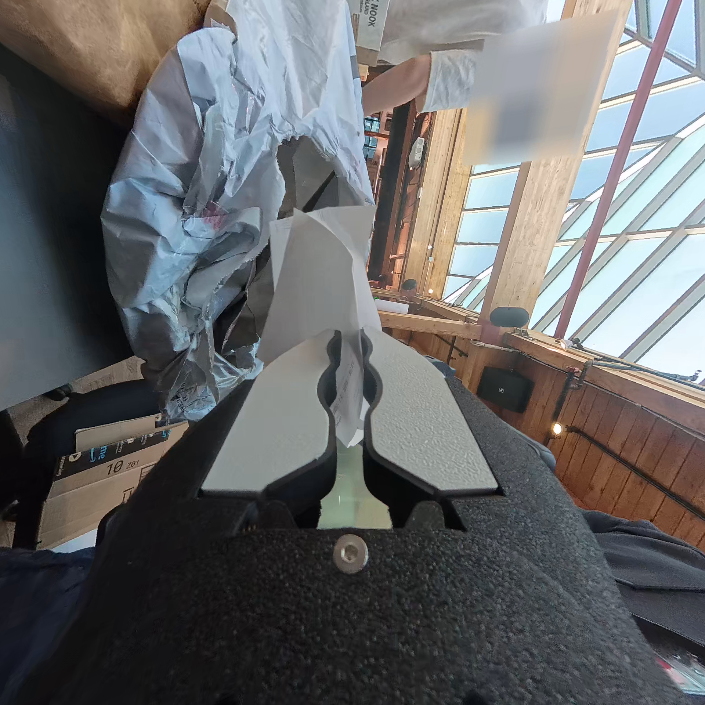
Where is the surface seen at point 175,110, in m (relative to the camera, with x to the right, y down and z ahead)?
(-0.099, -0.135, 0.165)

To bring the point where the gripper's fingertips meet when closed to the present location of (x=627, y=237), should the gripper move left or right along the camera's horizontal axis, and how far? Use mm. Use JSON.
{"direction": "right", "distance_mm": 4024}

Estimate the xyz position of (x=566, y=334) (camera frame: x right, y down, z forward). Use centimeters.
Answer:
(279.8, -23.8, 386.9)

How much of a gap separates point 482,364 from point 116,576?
4214 millimetres

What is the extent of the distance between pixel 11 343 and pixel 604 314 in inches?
201.35

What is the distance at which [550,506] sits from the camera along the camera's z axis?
0.060 metres

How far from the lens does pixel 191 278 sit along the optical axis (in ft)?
0.870

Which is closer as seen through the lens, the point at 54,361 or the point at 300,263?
the point at 300,263

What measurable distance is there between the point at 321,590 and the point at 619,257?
5.910 metres

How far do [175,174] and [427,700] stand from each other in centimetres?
25.1

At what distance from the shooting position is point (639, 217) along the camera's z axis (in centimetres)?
435.4

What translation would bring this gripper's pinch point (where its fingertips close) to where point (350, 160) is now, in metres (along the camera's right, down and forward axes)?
(-0.001, -0.203, 0.183)

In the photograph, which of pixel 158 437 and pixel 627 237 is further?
pixel 627 237

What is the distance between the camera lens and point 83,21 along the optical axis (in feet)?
0.385

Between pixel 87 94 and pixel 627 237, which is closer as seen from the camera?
pixel 87 94

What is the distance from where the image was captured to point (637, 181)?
4.705m

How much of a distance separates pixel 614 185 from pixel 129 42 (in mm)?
4854

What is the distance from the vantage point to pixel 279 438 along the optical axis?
2.95 inches

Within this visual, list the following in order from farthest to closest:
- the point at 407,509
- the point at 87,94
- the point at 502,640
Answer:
the point at 87,94, the point at 407,509, the point at 502,640

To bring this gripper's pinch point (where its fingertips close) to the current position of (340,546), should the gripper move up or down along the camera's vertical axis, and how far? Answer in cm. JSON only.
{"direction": "down", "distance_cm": 4.3}

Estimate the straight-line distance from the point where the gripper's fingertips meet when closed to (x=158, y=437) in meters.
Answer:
0.742

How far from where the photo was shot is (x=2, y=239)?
167 millimetres

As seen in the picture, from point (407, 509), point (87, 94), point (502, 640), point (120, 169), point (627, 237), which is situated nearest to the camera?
point (502, 640)

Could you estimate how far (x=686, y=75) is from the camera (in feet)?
14.510

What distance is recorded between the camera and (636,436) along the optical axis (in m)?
2.344

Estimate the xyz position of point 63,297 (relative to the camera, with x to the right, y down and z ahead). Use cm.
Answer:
(-20.4, -3.9, 20.9)
